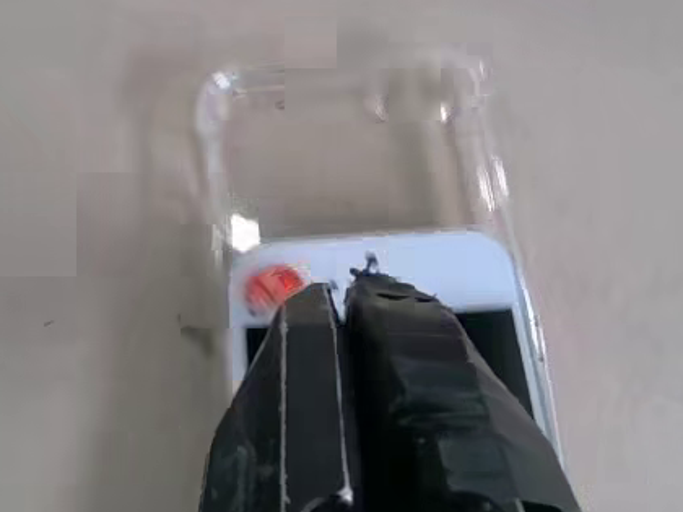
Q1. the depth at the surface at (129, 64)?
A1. 13.3 cm

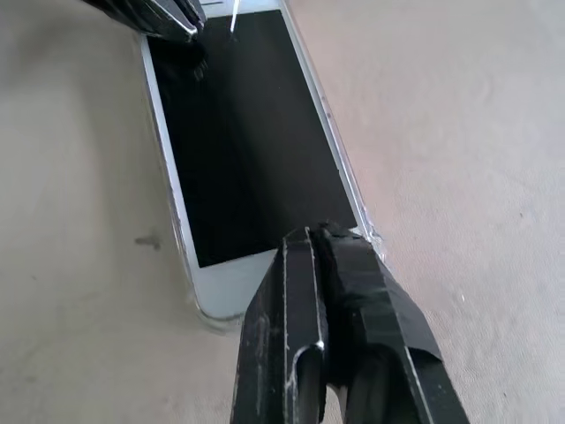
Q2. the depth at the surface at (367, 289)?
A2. 6.3 cm

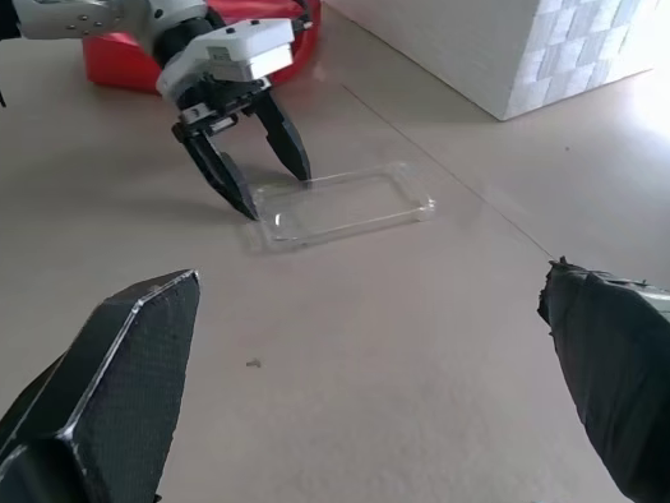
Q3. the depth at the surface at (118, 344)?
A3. 6.7 cm

